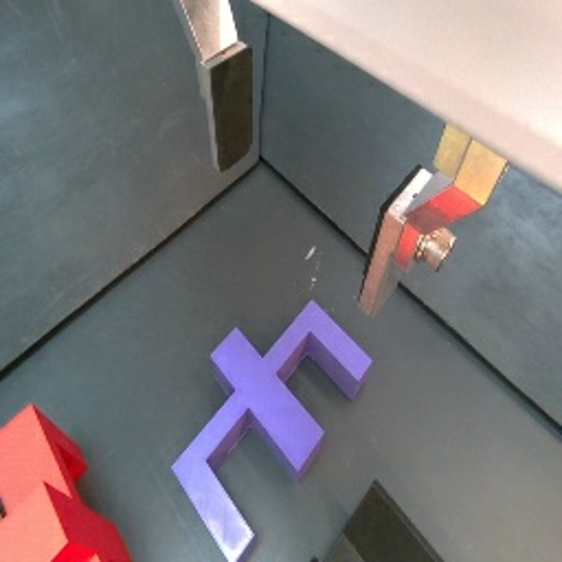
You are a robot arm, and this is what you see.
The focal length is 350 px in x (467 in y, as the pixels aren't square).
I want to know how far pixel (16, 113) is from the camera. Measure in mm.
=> About 300 millimeters
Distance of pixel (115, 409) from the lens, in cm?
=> About 29.7 centimeters
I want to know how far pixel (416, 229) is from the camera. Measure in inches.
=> About 4.6 inches
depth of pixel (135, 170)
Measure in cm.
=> About 35.5 centimeters
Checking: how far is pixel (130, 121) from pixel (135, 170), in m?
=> About 0.037 meters
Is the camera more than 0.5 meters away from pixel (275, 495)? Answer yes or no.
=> No
